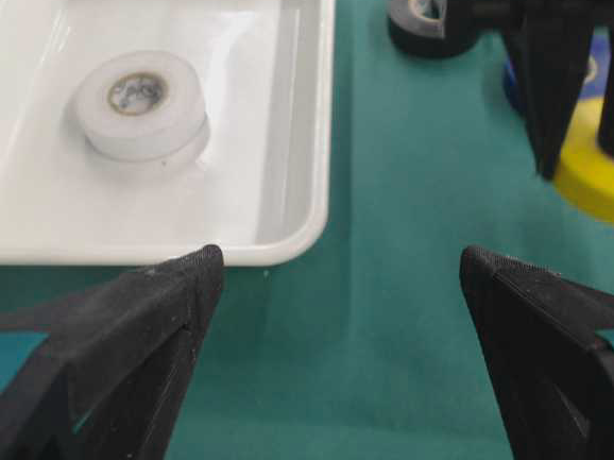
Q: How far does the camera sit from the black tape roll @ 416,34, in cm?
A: 44.4
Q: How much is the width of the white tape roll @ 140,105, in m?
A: 0.074
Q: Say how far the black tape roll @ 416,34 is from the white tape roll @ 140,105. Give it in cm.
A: 18.4
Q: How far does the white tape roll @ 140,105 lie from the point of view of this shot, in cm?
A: 41.9
